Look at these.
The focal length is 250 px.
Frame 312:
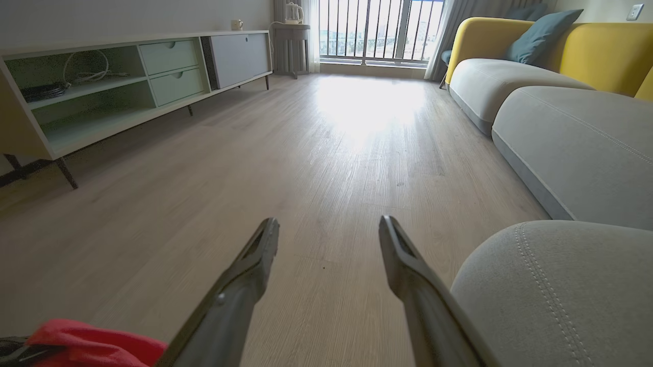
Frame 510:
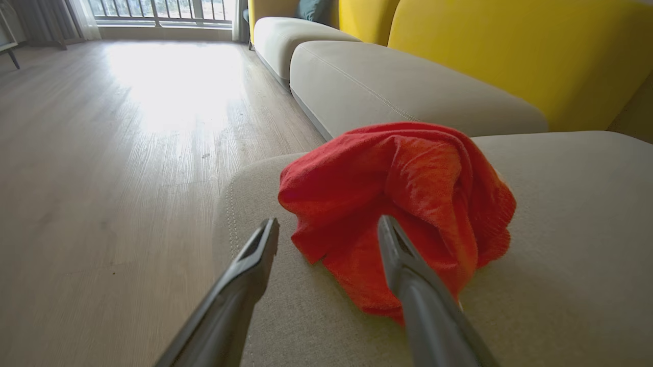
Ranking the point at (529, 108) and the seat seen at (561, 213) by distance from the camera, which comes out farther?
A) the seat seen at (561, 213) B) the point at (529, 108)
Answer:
B
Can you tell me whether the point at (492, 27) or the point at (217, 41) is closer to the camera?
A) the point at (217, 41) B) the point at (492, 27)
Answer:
B
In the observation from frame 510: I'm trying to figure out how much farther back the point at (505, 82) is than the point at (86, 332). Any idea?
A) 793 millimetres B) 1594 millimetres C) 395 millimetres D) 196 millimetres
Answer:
C
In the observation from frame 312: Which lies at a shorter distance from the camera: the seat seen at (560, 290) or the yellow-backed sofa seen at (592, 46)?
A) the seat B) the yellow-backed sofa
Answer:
A
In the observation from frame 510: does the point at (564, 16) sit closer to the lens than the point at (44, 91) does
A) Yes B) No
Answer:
A
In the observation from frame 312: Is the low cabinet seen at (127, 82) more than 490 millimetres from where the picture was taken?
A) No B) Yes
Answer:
B
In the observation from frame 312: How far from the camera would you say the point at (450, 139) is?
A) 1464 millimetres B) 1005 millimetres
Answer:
A
